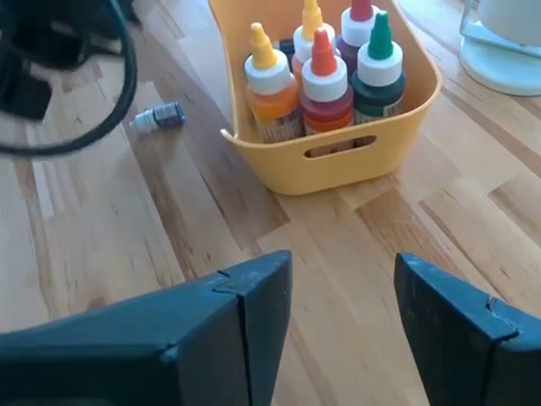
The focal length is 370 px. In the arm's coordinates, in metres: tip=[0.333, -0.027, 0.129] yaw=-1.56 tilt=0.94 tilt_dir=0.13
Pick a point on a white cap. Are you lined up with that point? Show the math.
White cap: at (378, 71)
Where the gripper would land if lowered vertically: (366, 358)
Error right in the picture ≈ 0.023 m
Error up in the picture ≈ 0.143 m
Picture right, in the arm's axes = (cos(yaw), sin(yaw)) = (cos(-1.56), sin(-1.56)) = (0.011, -1.000)
Picture up, in the arm's axes = (-sin(yaw), cos(yaw)) = (1.000, 0.011)
Move = error right × picture right + error up × picture up = 0.023 × (0.011, -1.000) + 0.143 × (1.000, 0.011) = (0.143, -0.021) m
Target = tip + move = (0.333, -0.027) + (0.143, -0.021) = (0.476, -0.048) m
Length of the move = √(0.143² + (-0.021)²) = 0.145 m
Lined up (within 0.02 m)? 0.145 ≥ 0.02, so no
